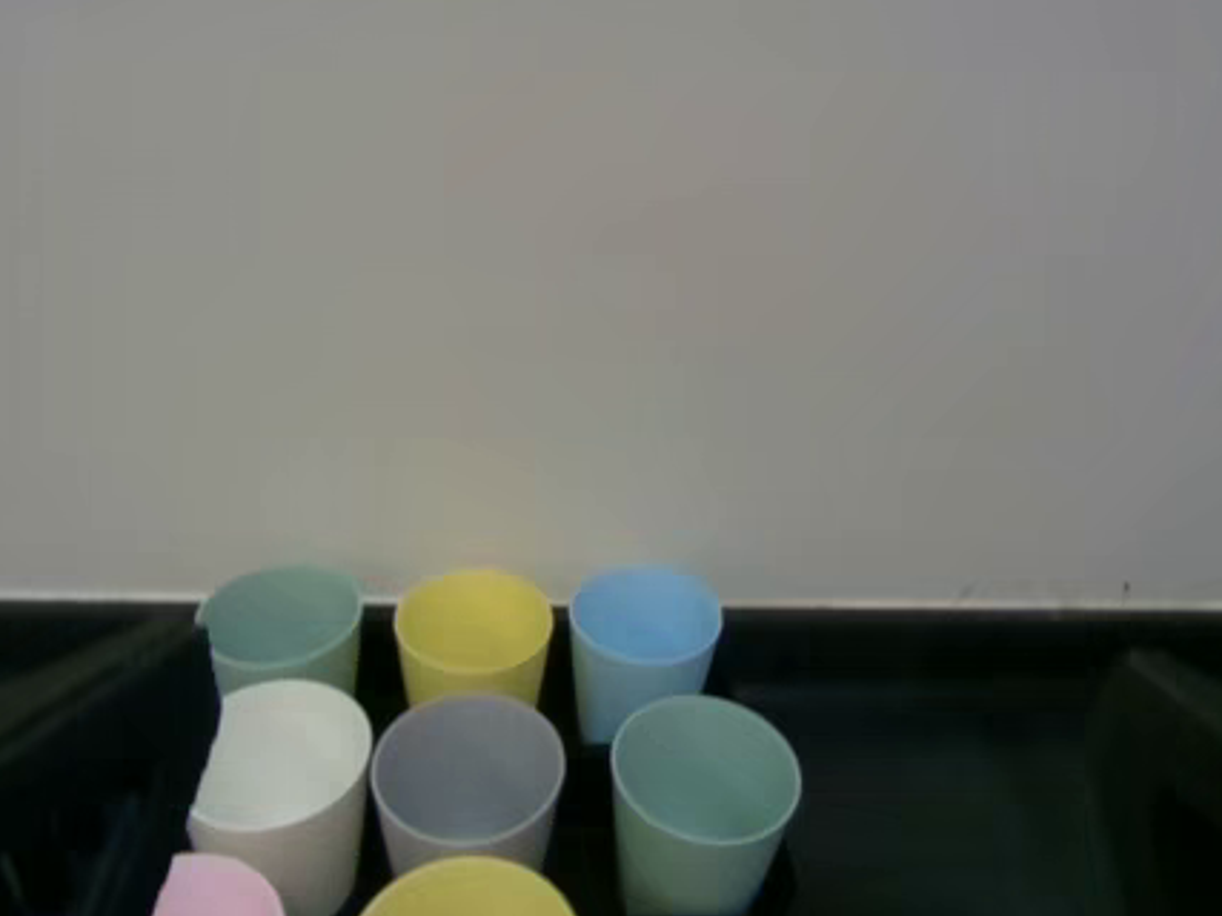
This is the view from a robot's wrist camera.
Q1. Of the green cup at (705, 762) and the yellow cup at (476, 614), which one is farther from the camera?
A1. yellow cup

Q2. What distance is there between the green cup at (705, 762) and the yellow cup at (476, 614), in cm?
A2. 13.4

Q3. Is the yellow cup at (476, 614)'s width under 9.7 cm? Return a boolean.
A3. True

